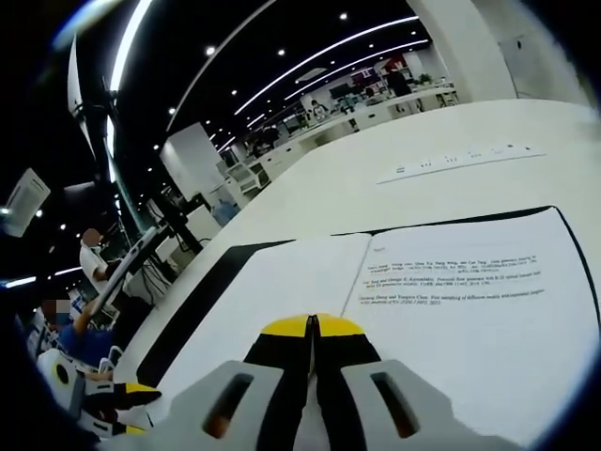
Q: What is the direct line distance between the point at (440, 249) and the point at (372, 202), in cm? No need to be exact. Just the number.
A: 13
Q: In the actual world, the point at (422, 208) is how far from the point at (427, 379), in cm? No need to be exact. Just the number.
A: 17
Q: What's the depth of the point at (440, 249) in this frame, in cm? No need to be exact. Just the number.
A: 12
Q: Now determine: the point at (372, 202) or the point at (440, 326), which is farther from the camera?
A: point at (372, 202)
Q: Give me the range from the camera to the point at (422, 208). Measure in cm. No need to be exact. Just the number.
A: 18
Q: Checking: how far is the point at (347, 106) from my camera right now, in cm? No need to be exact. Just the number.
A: 470
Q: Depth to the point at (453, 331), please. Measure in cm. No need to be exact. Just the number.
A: 7
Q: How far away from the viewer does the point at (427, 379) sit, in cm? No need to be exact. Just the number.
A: 6
